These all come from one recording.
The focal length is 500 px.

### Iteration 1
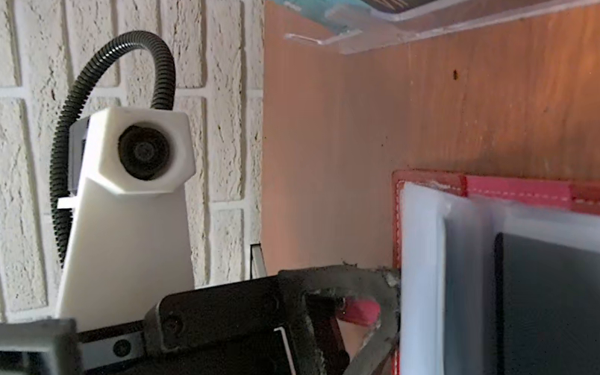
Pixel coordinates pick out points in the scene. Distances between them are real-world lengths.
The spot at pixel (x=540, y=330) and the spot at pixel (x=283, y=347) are 0.14 metres apart.
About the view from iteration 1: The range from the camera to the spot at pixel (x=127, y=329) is 0.22 metres.

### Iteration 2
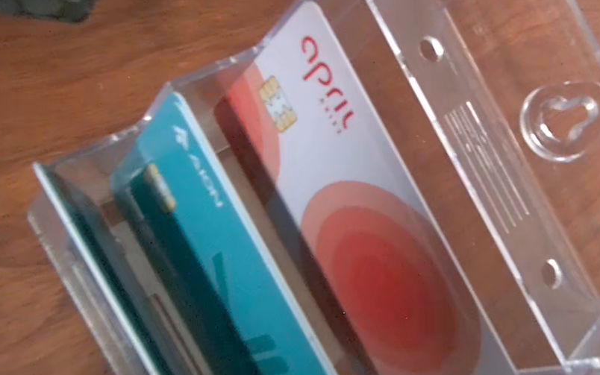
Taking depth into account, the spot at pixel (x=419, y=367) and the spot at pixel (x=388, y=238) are 0.03 metres apart.
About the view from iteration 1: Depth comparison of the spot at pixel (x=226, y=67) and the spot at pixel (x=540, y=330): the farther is the spot at pixel (x=226, y=67).
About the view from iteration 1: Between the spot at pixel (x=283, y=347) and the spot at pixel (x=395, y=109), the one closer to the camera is the spot at pixel (x=395, y=109).
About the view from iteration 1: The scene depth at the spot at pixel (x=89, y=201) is 0.22 metres.
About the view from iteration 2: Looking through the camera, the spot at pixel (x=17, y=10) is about 0.13 metres away.
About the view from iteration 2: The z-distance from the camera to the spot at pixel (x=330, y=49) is 0.11 metres.
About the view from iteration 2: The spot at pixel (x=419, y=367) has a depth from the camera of 0.12 metres.
